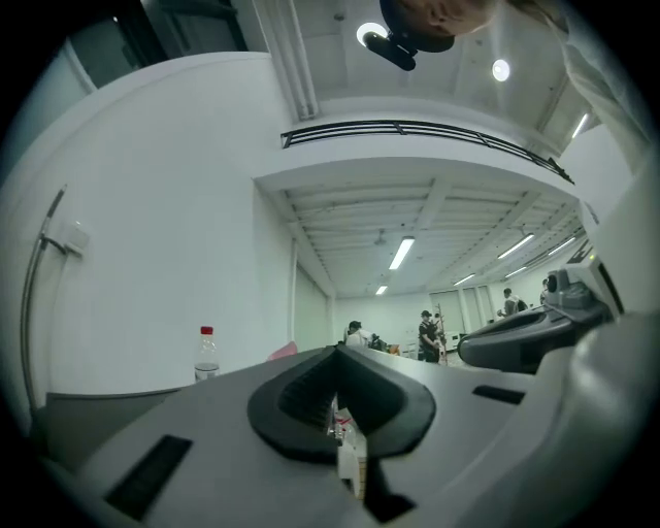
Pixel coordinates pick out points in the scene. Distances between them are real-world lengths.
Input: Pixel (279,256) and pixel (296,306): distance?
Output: Measured point to point, pixel (279,256) and pixel (296,306) are 1.14m apart.
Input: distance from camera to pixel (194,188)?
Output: In this image, the depth of pixel (194,188) is roughly 0.67m.
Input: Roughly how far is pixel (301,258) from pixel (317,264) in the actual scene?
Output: The straight-line distance between pixel (301,258) and pixel (317,264) is 0.62m.
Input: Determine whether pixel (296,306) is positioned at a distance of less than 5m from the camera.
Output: Yes
